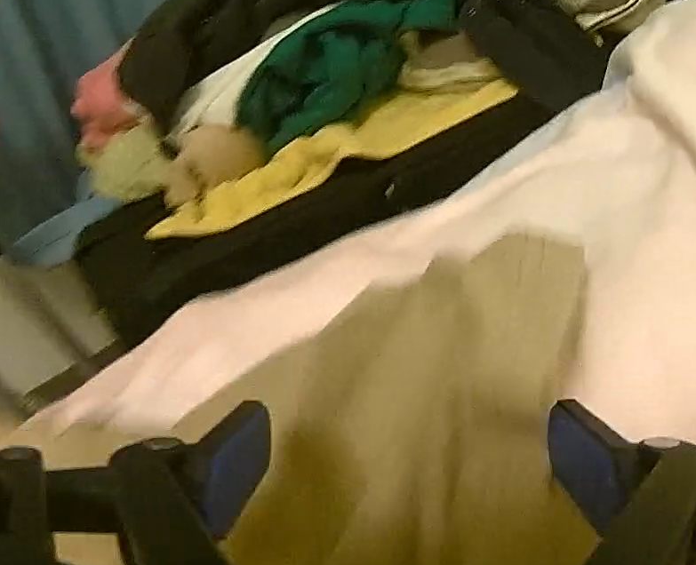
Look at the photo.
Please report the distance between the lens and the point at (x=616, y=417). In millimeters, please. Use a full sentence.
The depth of the point at (x=616, y=417) is 167 millimeters.
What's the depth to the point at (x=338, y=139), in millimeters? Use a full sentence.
From where the picture was taken, the point at (x=338, y=139) is about 769 millimeters away.
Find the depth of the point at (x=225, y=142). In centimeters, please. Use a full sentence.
In camera coordinates, the point at (x=225, y=142) has a depth of 80.1 centimeters.
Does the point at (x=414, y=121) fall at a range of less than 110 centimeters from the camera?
yes
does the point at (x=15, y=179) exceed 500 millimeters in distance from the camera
yes
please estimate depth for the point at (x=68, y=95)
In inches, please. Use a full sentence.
The z-distance from the camera to the point at (x=68, y=95) is 44.0 inches.
